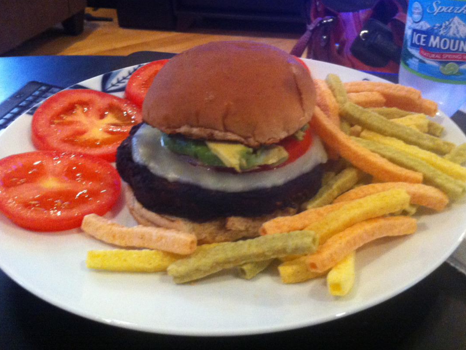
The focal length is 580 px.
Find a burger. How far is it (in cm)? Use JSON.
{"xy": [223, 141], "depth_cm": 27.6}
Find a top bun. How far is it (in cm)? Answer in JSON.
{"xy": [231, 94], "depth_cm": 27.2}
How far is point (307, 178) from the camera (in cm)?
29.7
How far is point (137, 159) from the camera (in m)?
0.304
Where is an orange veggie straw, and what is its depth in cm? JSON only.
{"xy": [360, 152], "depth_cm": 29.6}
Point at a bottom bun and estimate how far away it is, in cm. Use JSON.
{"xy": [203, 228], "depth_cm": 28.9}
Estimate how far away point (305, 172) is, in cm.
29.8
